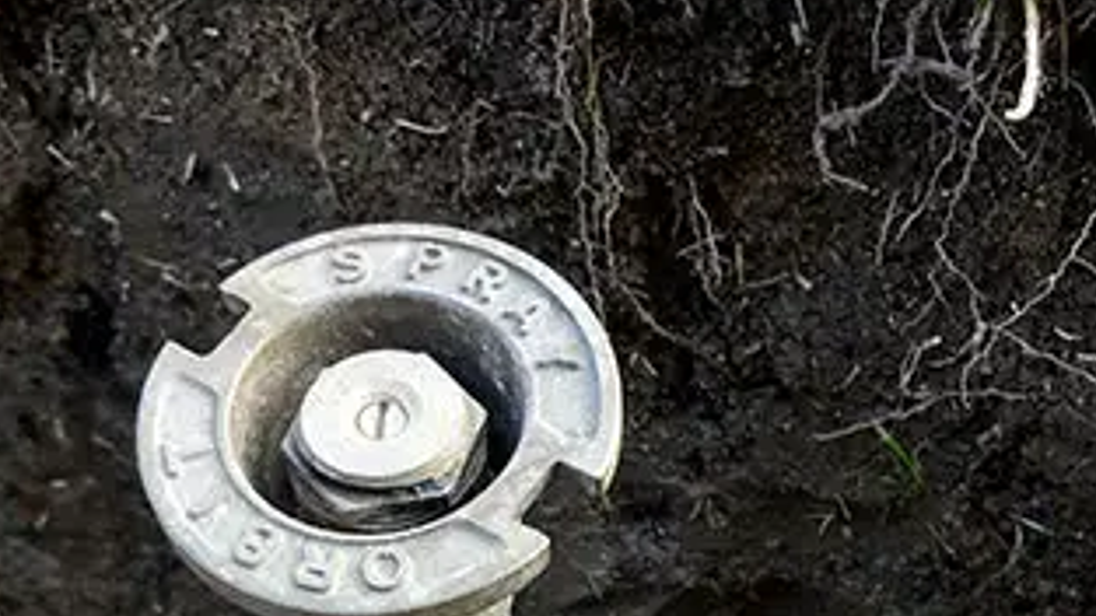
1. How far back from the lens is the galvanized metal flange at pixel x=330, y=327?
343 millimetres
